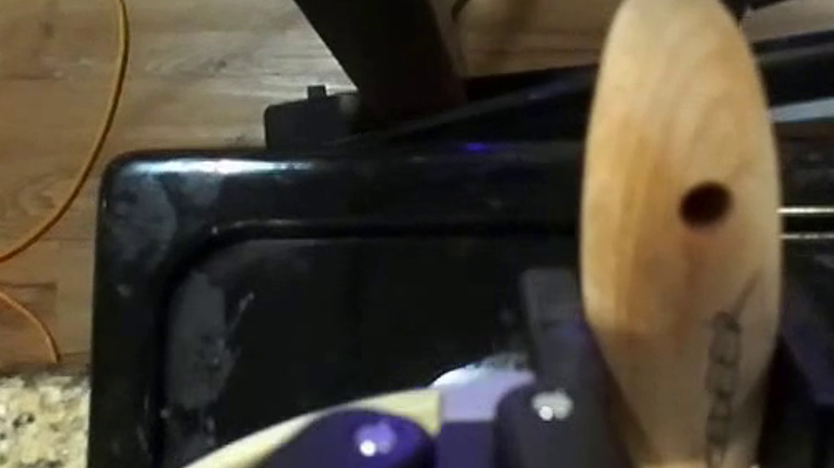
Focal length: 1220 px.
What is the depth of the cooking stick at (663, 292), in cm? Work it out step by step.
Actual span: about 2.3 cm
Edges: (581, 292), (781, 292)
Span in pixels = 781 - 581 = 200 px
Depth = focal length * actual span / span in pixels = 1220 * 2.3 / 200 = 14.0 cm
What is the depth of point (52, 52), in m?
1.33
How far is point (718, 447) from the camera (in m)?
0.15
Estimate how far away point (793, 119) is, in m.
1.17
